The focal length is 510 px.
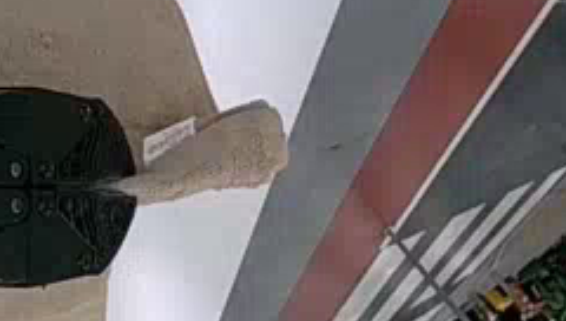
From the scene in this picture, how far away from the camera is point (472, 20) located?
8.052 ft

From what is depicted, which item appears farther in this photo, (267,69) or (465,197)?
(465,197)

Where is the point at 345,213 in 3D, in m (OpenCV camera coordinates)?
(0.392, 0.333, 3.169)

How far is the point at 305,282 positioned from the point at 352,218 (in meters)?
0.64

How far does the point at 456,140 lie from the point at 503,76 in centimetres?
51.8

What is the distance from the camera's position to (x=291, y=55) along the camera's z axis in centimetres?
50.8

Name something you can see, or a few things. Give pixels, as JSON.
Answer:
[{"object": "white label", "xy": [168, 140]}]

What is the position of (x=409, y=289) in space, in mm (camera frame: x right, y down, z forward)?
(1422, 1449, 5627)

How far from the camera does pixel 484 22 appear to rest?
8.308 feet

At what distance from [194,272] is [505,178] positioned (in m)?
4.61

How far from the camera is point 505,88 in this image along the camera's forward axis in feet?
10.66

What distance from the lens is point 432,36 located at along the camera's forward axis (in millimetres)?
2359

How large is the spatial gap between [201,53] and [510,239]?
750.3cm

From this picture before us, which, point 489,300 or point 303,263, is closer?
point 303,263

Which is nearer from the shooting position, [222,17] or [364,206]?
[222,17]

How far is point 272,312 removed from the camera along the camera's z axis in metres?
3.64

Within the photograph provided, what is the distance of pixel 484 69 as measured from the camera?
9.499 ft

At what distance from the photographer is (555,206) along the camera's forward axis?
286.53 inches
